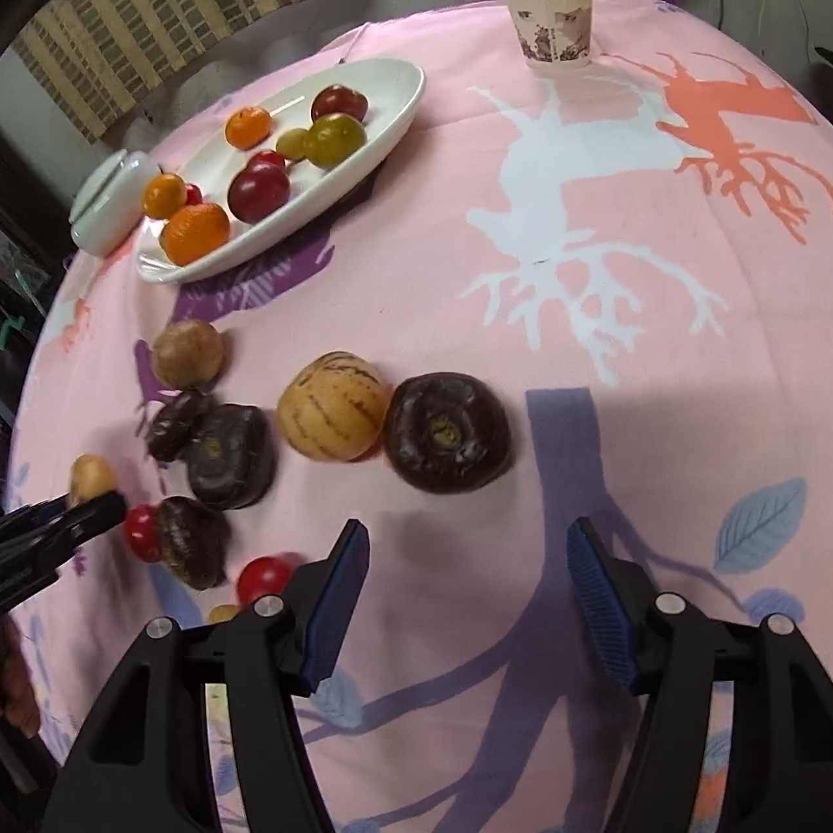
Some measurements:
1. From this photo, how wide is the striped tan fruit located at (332, 407) in mm? A rough figure will do.
39 millimetres
2. Depth reading at the striped tan fruit located at (332, 407) in mm? A rough figure will do.
125 millimetres
